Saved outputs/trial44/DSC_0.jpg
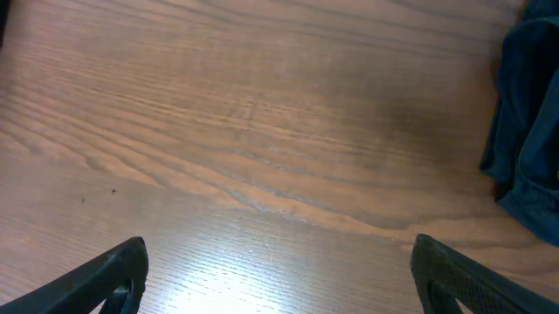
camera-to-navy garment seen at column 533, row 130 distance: 23.0cm
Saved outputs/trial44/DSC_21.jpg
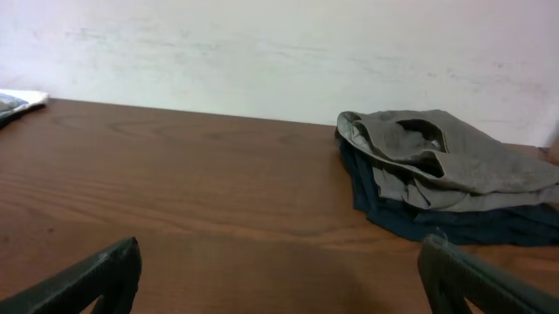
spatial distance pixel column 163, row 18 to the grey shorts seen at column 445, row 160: 53.4cm
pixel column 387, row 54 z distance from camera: 54.1cm
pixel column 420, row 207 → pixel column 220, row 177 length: 27.0cm
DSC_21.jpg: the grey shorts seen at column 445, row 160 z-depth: 31.5cm
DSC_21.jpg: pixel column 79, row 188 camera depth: 37.4cm
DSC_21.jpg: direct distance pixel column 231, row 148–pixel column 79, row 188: 22.9cm
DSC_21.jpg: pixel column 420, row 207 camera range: 32.8cm
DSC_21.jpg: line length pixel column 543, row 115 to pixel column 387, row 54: 36.2cm
